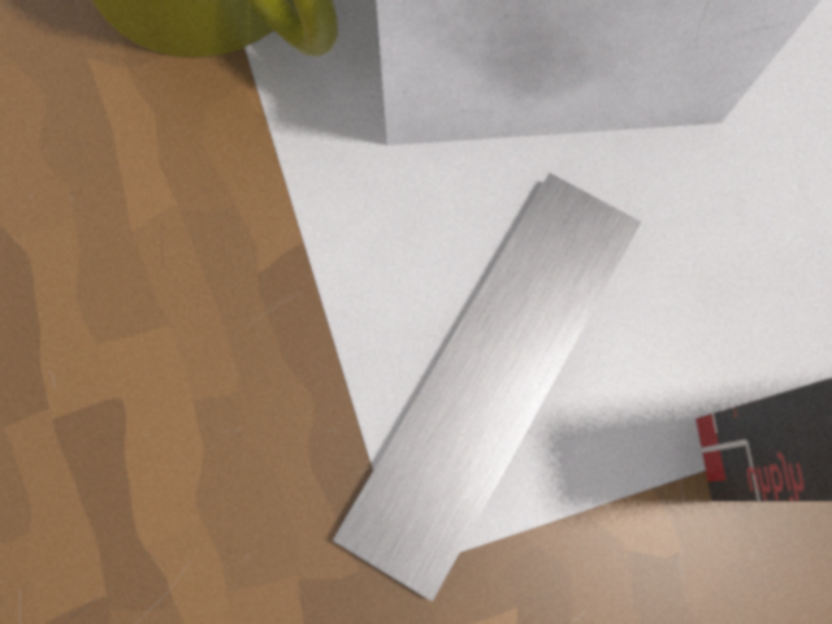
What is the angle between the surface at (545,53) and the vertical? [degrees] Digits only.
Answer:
0
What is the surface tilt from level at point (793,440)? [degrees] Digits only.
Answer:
90
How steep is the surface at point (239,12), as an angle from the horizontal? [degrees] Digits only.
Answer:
90
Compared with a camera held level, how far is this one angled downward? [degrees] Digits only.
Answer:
77
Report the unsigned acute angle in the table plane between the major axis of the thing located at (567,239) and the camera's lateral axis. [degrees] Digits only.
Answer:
60
